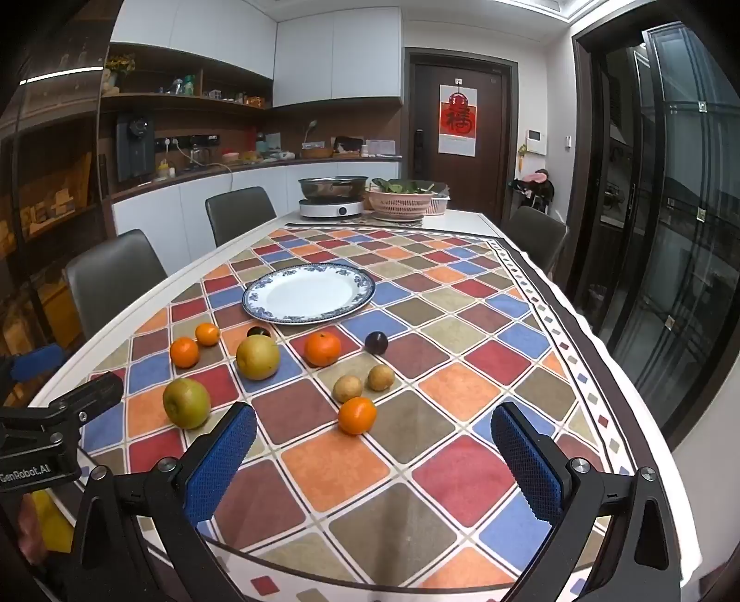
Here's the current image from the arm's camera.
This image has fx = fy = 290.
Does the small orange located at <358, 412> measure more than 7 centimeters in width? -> Nope
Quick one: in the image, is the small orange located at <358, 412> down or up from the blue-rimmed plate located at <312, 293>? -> down
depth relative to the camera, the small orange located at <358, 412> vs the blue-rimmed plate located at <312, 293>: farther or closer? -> closer
